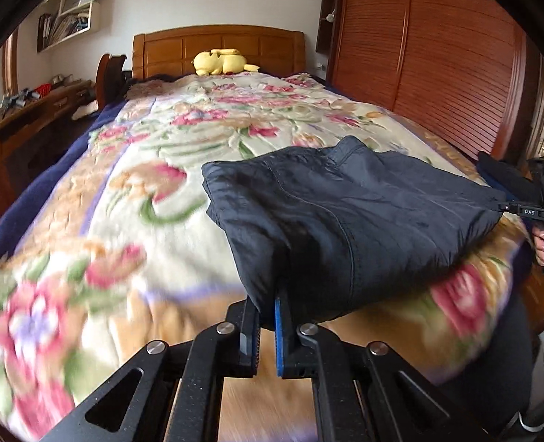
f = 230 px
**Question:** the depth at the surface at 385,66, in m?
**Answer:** 0.975 m

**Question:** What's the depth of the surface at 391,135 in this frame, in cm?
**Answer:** 68.7 cm

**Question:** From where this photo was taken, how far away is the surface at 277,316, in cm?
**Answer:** 8.5 cm

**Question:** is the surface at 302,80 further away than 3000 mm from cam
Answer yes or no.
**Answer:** no

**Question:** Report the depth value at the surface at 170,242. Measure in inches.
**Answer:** 10.1 in

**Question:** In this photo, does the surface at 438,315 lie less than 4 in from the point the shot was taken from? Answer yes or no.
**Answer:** no

